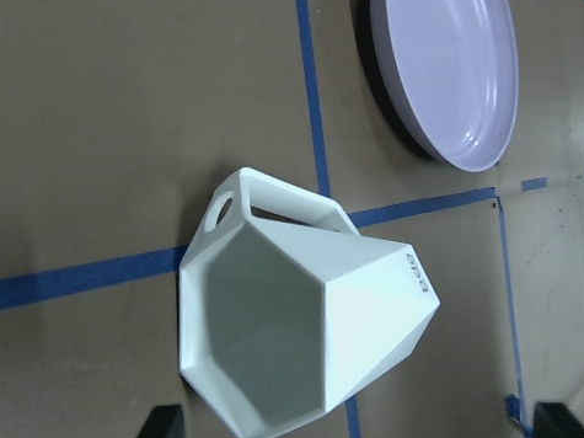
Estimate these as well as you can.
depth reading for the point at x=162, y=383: 23.5 centimeters
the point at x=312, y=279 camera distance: 19.8 centimeters
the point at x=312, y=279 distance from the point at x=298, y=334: 2.0 centimeters
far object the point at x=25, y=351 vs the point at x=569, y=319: the point at x=569, y=319
